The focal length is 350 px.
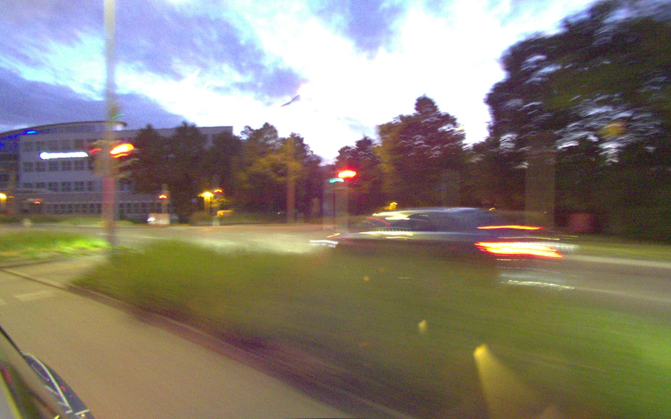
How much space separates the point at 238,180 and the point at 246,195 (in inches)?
78.1

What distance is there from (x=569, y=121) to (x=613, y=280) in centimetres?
1321

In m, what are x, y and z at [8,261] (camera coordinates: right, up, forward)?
(-9.54, -1.53, 10.34)

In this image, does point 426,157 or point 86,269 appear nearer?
point 86,269

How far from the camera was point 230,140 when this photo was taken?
4757 centimetres

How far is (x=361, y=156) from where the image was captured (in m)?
49.3

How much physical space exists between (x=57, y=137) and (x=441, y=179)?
228ft

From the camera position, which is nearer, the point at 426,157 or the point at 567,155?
the point at 567,155

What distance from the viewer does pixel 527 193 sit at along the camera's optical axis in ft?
74.2

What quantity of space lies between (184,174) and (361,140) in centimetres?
2531

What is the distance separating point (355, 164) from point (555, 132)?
33039mm

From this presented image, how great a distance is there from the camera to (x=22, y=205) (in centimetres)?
5833

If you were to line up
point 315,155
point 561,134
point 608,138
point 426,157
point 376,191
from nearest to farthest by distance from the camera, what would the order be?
point 561,134
point 608,138
point 426,157
point 376,191
point 315,155

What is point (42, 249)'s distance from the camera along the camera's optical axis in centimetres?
1203

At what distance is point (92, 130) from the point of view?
234 ft

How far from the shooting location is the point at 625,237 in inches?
569

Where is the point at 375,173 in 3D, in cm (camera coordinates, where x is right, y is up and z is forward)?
(617, 454, 4714)

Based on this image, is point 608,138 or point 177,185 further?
point 177,185

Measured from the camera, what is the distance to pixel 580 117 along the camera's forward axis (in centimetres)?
1603

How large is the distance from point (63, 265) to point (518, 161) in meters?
24.3

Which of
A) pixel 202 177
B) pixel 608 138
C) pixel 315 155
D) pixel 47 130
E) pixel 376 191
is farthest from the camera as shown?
pixel 47 130

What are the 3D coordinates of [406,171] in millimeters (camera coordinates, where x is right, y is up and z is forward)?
(6092, 2837, 27956)

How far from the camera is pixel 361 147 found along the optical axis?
49.5 m
